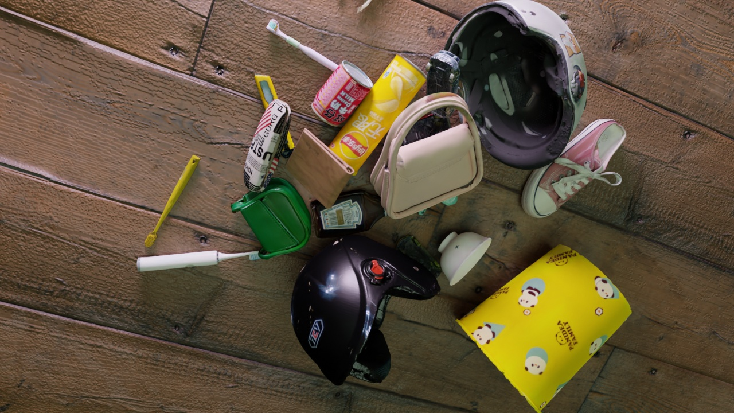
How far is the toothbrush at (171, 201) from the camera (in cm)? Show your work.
Edges: (197, 155), (146, 247)
Physical span parallel to the image plane ≈ 18.6 cm
Span in the image = √((197 - 146)² + (247 - 155)²) = 105 px
Focal length ≈ 530 px
Depth = focal length × physical span / span in the image = 530 × 18.6 / 105 = 93.9 cm
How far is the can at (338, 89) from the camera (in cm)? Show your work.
Edges: (361, 69), (321, 120)
Physical span parallel to the image plane ≈ 10.9 cm
Span in the image = √((361 - 321)² + (120 - 69)²) = 65 px
Depth = focal length × physical span / span in the image = 530 × 10.9 / 65 = 88.9 cm
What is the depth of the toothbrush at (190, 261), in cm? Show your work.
Edges: (136, 265), (258, 253)
Physical span parallel to the image plane ≈ 22.7 cm
Span in the image = √((258 - 136)² + (265 - 253)²) = 123 px
Depth = focal length × physical span / span in the image = 530 × 22.7 / 123 = 97.8 cm
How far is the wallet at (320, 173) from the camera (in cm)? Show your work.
Edges: (292, 153), (339, 194)
Physical span parallel to the image plane ≈ 10.9 cm
Span in the image = √((339 - 292)² + (194 - 153)²) = 62 px
Depth = focal length × physical span / span in the image = 530 × 10.9 / 62 = 93.2 cm
